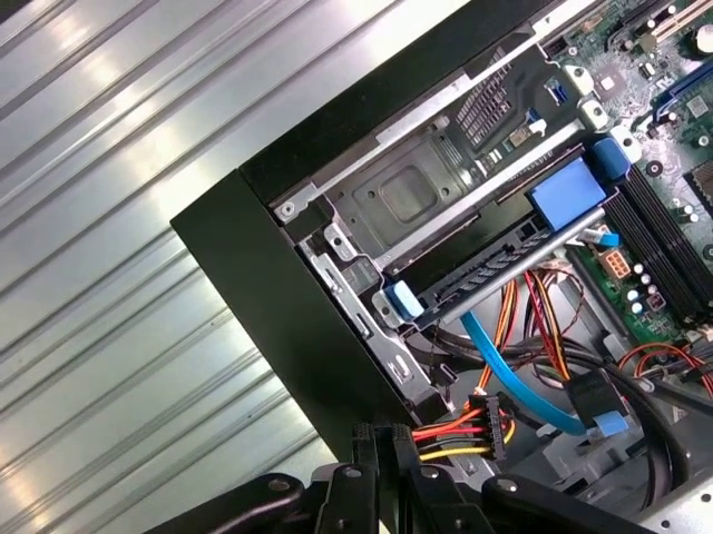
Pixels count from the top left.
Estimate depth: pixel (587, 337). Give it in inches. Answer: 13.4 in
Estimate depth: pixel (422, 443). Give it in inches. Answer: 6.5 in
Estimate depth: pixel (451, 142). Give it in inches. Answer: 13.4 in
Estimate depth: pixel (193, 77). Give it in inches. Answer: 13.7 in
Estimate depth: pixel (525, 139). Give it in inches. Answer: 9.7 in
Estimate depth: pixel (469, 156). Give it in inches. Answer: 13.4 in
